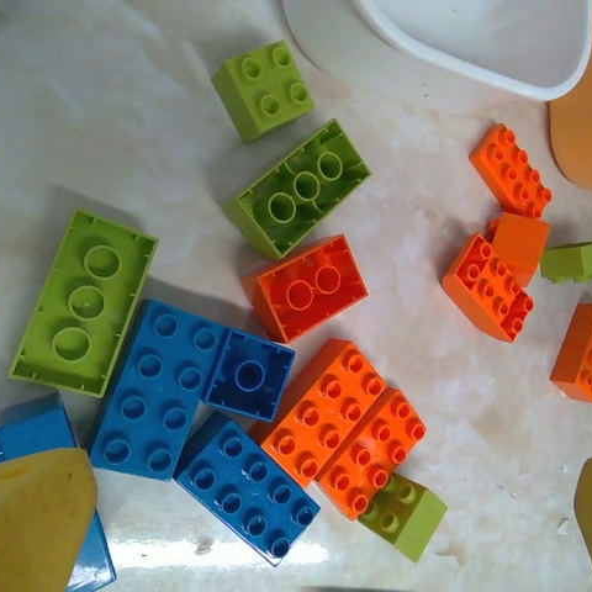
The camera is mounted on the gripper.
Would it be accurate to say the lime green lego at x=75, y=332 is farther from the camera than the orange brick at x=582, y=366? No.
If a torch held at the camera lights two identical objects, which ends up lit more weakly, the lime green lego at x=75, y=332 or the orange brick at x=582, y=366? The orange brick.
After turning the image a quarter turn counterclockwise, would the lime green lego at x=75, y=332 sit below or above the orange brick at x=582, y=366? Below.
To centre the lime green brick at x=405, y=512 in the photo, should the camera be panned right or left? Right.
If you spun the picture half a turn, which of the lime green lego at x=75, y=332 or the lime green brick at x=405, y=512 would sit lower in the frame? The lime green lego.
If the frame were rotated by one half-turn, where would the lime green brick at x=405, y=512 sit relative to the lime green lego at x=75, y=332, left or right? Left.
